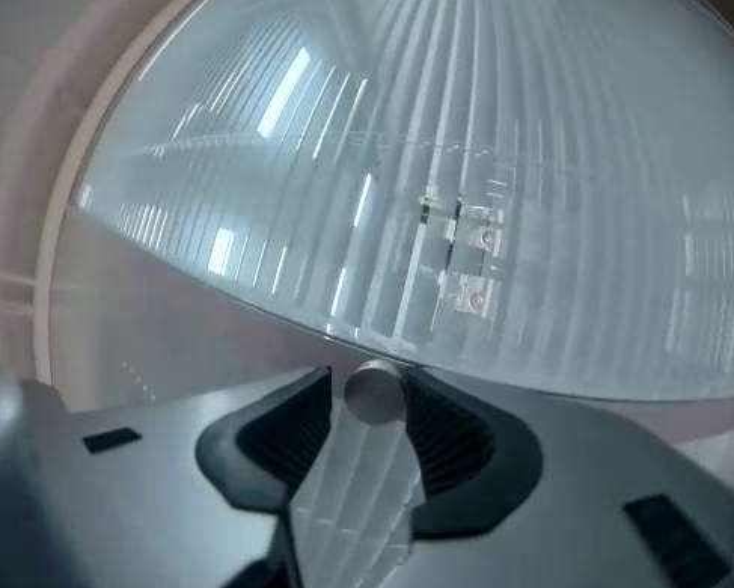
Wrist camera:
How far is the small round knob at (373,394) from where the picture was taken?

11.3 cm

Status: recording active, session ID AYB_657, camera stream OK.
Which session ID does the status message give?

AYB_657

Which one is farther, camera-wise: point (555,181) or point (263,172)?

point (263,172)

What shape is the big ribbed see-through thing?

It looks curved and rounded, like a dome or a bowl.

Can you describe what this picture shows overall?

This is a close-up, wide-angle view of a gripper with dark pads on its two fingers, holding or touching a small round grey piece. Behind it is a large, clear, ribbed cover with bright reflections on it. A pale curved edge is visible on the left.

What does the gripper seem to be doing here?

Gripping a knob on a clear lid

